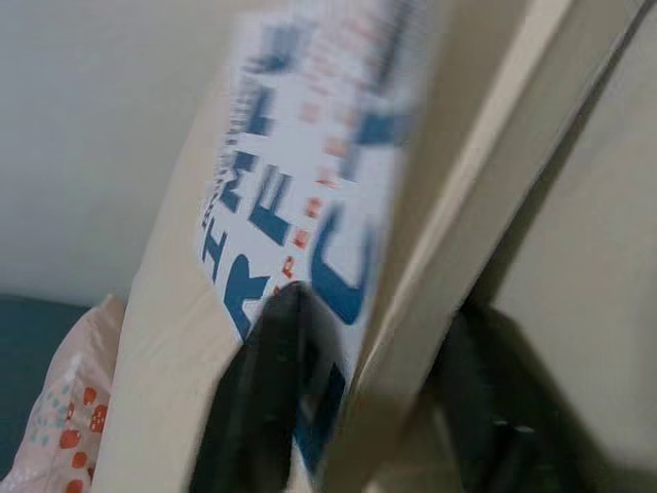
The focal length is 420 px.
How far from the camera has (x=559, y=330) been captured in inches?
3.13

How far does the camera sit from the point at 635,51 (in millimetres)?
77

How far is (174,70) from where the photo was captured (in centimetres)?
87.4

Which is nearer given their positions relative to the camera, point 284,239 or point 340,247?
point 340,247

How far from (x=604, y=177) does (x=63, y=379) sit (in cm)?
88.6

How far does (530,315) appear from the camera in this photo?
0.08 metres

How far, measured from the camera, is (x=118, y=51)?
86.7 cm

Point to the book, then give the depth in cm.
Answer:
[307,195], 12.4 cm

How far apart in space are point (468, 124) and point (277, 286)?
0.07 metres

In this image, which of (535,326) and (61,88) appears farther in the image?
(61,88)

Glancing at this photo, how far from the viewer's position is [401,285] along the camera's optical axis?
0.263ft

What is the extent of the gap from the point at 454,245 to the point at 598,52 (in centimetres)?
4.3

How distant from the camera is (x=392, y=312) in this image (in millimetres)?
80

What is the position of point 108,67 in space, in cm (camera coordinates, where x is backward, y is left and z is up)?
(-87.5, 46.7, 36.9)

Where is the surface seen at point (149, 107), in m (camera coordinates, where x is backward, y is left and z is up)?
(-0.885, 0.384, 0.287)

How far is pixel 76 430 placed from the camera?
0.70m

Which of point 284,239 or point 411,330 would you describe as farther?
point 284,239

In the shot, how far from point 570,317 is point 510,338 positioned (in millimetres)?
12
